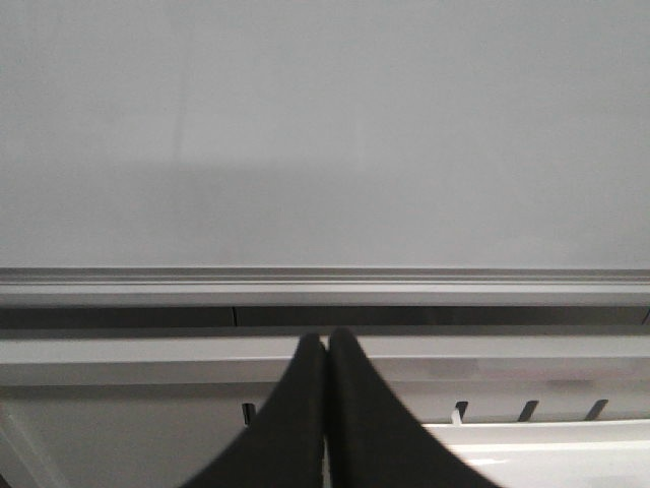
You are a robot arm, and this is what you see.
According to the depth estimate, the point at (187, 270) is 233 millimetres from the camera.
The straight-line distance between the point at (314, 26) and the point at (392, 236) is 105 millimetres.
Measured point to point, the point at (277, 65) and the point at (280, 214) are 66 millimetres apart.
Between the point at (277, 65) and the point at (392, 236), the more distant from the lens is the point at (392, 236).
